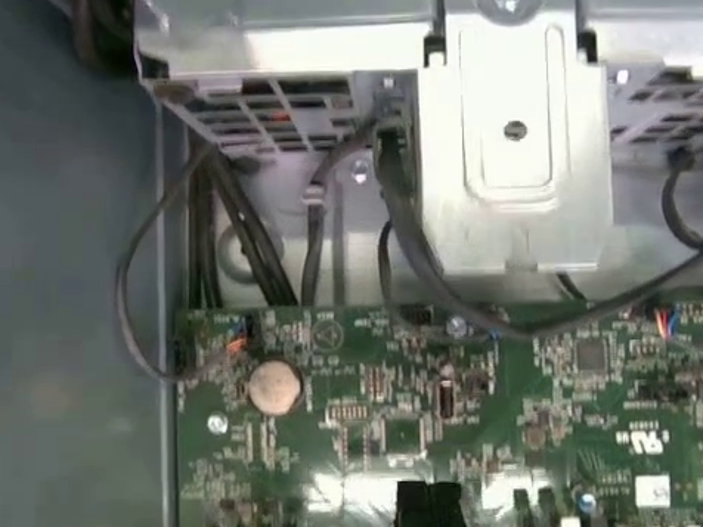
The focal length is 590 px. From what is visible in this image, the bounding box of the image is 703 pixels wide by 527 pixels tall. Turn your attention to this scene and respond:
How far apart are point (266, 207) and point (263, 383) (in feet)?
0.242

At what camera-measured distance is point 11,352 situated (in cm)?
13.7

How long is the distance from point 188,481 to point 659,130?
8.84 inches

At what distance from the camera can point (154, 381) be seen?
0.723ft

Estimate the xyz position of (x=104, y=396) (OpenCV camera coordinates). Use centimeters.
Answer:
(-7.6, 4.1, 18.3)

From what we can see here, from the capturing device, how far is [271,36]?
15.4 cm

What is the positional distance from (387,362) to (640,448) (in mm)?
103

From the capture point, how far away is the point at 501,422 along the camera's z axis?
22.2 cm

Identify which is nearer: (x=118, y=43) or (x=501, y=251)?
(x=501, y=251)

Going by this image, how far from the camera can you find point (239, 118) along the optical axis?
194 millimetres

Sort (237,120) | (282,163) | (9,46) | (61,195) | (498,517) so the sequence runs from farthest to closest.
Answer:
1. (282,163)
2. (498,517)
3. (237,120)
4. (61,195)
5. (9,46)

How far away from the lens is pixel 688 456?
8.52 inches

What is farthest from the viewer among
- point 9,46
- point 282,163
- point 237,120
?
point 282,163

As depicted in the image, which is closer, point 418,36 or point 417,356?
point 418,36

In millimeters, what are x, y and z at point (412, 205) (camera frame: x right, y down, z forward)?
(17, -15, 158)

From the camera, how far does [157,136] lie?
0.228m

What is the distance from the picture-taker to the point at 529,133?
0.479 ft

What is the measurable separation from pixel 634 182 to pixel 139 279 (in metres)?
0.198

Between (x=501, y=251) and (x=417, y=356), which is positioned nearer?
(x=501, y=251)

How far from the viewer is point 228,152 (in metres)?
0.236

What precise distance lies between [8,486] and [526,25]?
0.540 ft

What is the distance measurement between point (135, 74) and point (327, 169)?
0.077 meters

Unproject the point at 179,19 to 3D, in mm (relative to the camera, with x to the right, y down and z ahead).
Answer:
(-44, -63, 155)
